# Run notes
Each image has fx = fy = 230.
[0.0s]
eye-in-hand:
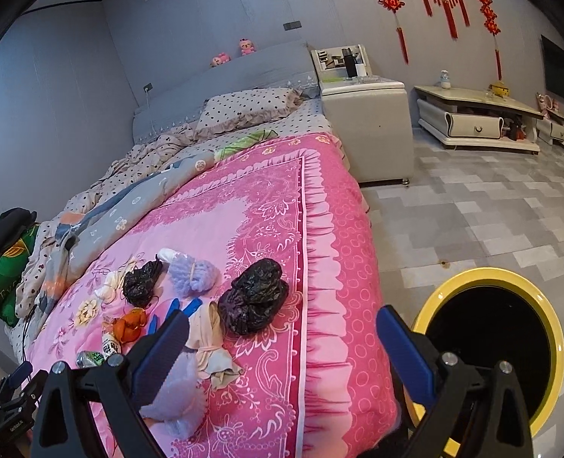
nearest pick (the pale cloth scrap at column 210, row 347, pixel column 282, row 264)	The pale cloth scrap at column 210, row 347.
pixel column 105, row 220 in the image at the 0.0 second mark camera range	757 mm.
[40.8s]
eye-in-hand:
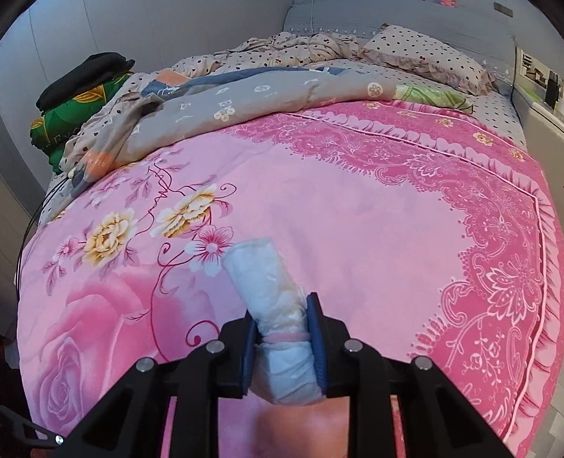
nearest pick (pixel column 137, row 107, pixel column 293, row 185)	Pixel column 293, row 185.
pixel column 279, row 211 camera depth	260 mm.
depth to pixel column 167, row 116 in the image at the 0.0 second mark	1949 mm.
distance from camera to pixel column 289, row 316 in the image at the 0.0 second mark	238 mm.
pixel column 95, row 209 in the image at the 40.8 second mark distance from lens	334 mm.
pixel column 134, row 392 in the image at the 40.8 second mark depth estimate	46 mm.
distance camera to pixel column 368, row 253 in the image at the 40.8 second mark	201 mm.
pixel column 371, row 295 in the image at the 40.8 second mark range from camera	173 mm.
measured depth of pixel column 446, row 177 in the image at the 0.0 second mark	1199 mm.
